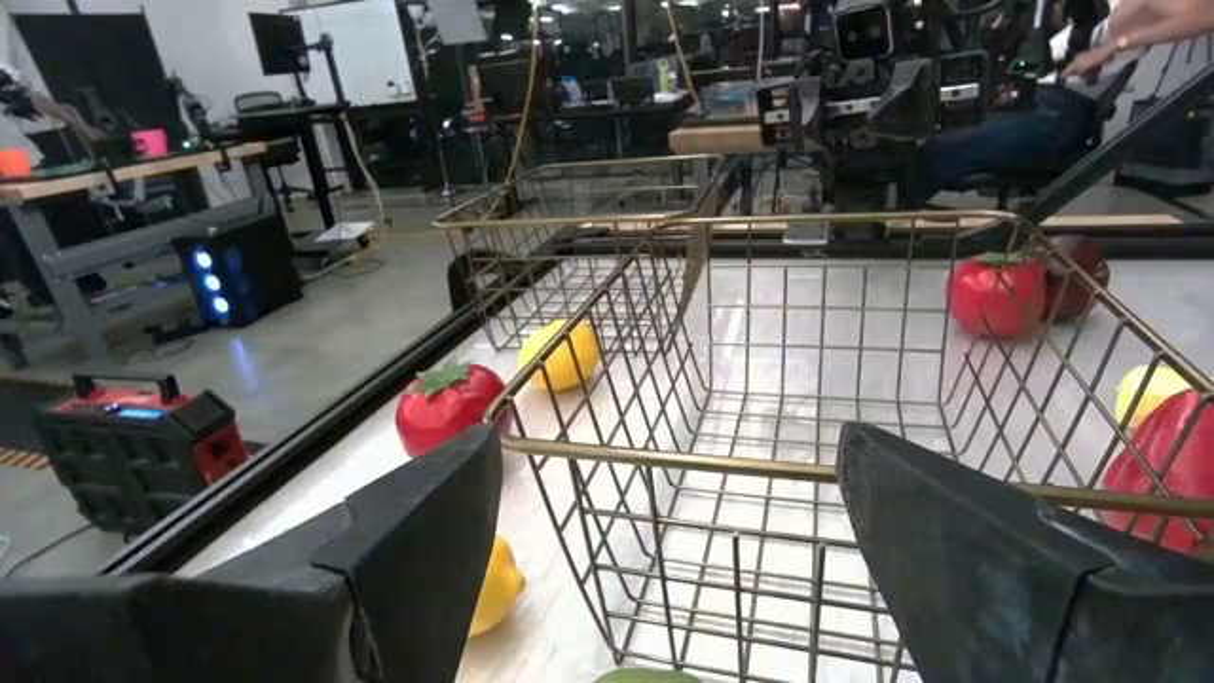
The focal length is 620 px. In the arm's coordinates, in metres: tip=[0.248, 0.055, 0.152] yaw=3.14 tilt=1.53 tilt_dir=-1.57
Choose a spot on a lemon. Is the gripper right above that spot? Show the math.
Lemon: at (503, 585)
Where the gripper would land: below the image
Gap right in the image: about -0.066 m
Gap up in the image: about 0.107 m
Image right, in the arm's axes = (cos(yaw), sin(yaw)) = (cos(3.14), sin(3.14)) = (-1.000, 0.002)
Image up, in the arm's axes = (-sin(yaw), cos(yaw)) = (-0.002, -1.000)
Move = gap right * image right + gap up * image up = -0.066 * (-1.000, 0.002) + 0.107 * (-0.002, -1.000) = (0.066, -0.107) m
Goal = tip + move = (0.248, 0.055) + (0.066, -0.107) = (0.314, -0.052) m
Length of the move = sqrt(0.066^2 + (-0.107)^2) = 0.126 m
Lined up (within 0.02 m)? 0.126 >= 0.02, so no
